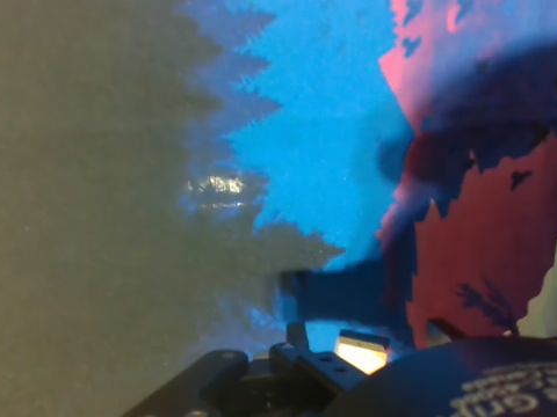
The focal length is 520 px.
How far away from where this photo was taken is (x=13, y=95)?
0.970 ft

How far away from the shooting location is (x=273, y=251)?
29.7 cm

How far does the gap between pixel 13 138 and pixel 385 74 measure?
0.21 m

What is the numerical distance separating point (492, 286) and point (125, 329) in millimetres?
208

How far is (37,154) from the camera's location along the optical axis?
0.30 metres

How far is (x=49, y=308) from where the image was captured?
300 millimetres

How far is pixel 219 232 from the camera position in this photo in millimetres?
297

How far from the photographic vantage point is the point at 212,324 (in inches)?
11.77

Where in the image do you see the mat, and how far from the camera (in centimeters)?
(283, 151), 29.4 centimeters

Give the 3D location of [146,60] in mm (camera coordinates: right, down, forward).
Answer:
(-74, -83, 294)

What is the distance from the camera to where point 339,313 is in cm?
29.7

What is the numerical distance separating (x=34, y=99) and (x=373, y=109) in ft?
0.62

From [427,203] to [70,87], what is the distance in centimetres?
21.0

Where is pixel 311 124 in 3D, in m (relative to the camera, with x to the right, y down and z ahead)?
(0.018, -0.047, 0.293)

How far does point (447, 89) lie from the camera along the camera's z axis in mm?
290
